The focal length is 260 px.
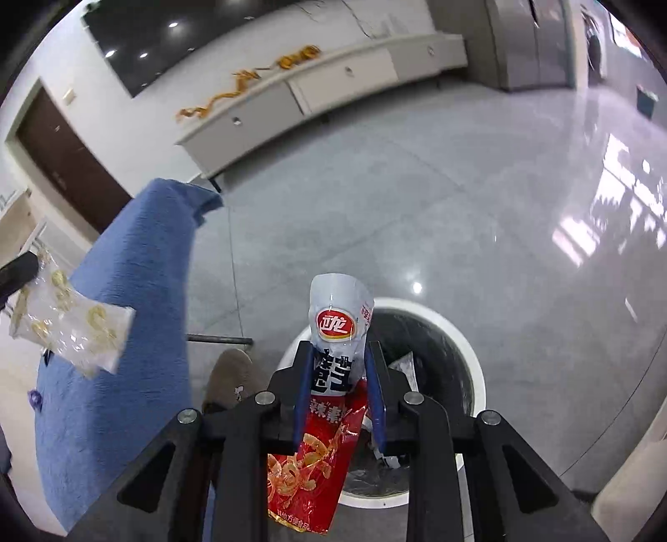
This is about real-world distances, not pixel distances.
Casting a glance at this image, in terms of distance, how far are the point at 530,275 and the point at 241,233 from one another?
0.970 m

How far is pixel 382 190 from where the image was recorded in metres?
0.798

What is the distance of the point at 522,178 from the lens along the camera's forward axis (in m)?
0.632

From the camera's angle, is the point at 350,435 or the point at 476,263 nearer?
the point at 350,435

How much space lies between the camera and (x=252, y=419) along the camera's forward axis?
62mm

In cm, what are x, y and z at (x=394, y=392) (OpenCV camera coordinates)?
(1.8, 3.5, 7.7)

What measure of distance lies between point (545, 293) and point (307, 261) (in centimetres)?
63.8

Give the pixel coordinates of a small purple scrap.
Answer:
(34,398)

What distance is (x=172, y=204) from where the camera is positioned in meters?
0.326

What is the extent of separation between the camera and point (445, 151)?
0.812m

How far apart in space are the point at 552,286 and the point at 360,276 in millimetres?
487

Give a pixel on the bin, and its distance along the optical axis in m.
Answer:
(460, 340), 0.245 m

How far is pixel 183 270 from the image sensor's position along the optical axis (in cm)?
30.8

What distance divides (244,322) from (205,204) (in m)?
0.378

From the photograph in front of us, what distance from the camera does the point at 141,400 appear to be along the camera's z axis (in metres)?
0.159

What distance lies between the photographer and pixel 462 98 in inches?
41.09

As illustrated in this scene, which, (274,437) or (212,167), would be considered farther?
(212,167)

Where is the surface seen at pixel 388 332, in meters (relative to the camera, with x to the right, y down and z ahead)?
(0.065, 0.064, 0.327)

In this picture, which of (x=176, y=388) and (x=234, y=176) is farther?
(x=234, y=176)
